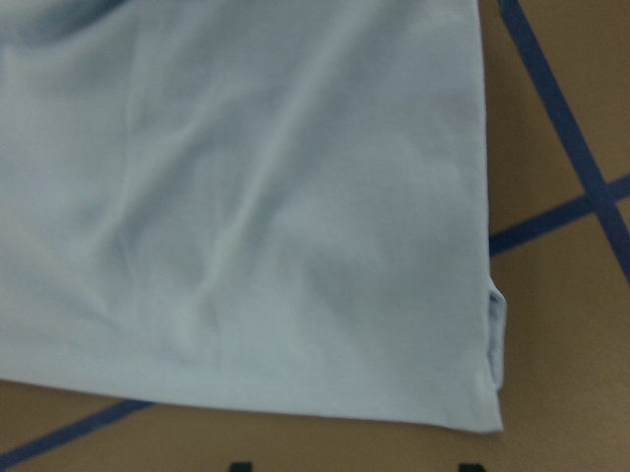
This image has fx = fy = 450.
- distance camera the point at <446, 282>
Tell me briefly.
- It's about 22.9 cm away.
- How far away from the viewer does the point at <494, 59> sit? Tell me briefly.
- About 22.5 cm from the camera.
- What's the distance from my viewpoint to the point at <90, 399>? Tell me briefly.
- Approximately 27.6 cm.
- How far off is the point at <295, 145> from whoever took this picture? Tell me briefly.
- 23.7 cm.
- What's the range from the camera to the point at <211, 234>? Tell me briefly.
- 25.3 cm, roughly.
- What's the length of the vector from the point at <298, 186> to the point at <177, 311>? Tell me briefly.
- Around 10.0 cm.
